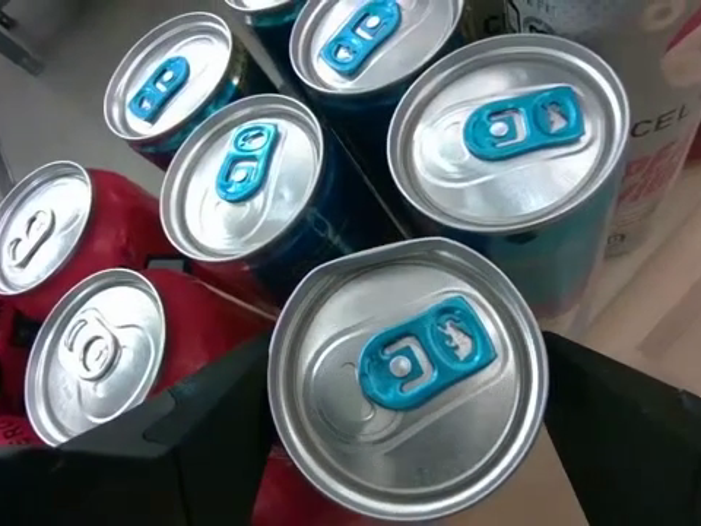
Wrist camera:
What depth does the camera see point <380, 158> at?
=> 13.7 cm
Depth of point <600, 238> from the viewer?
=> 11.6 cm
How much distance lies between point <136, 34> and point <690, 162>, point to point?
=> 242.6 cm
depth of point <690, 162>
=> 20.5 cm
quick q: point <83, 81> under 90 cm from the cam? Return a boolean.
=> False
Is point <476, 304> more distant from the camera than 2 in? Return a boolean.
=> True
